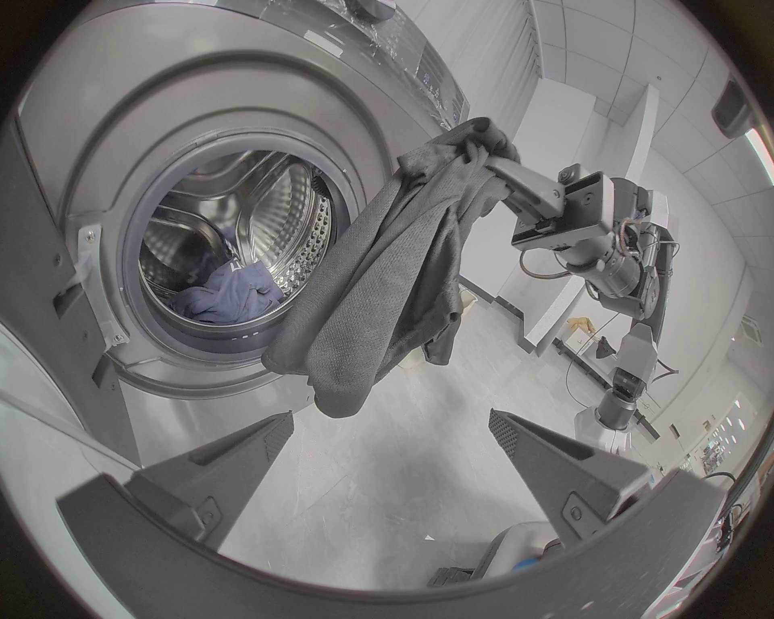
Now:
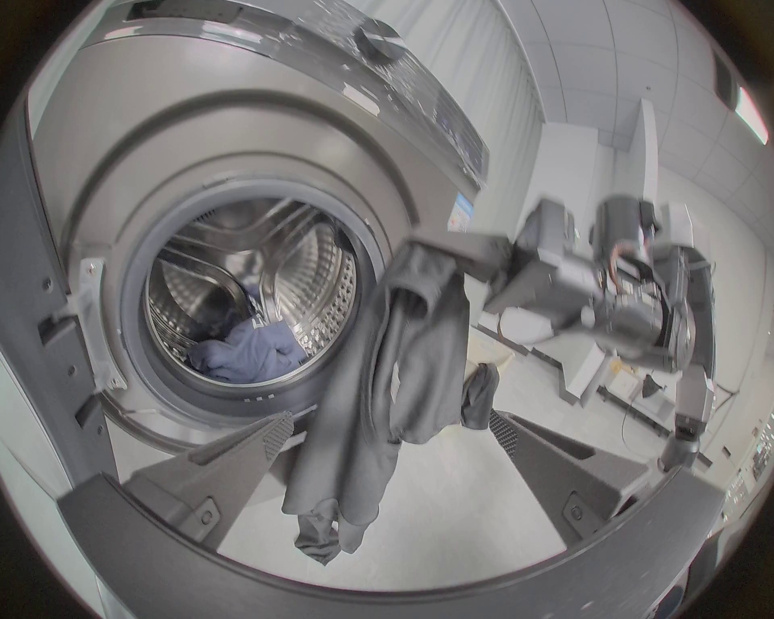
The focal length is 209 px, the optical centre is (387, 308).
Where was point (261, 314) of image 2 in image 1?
[237, 257]
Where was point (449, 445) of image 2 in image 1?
[414, 378]
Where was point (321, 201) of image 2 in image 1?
[303, 153]
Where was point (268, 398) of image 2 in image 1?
[253, 335]
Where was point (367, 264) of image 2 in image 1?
[342, 208]
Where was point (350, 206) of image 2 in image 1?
[329, 157]
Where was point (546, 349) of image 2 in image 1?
[511, 298]
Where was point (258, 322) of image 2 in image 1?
[236, 265]
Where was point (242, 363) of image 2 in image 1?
[226, 306]
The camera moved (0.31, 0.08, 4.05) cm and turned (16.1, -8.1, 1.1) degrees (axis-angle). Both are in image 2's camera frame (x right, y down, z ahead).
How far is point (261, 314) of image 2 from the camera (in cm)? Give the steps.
In image 1: (237, 257)
Lens distortion: too large to triangulate
Estimated depth ≈ 45.8 cm
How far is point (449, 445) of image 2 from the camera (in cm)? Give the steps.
In image 1: (414, 378)
Lens distortion: too large to triangulate
Estimated depth ≈ 68.6 cm
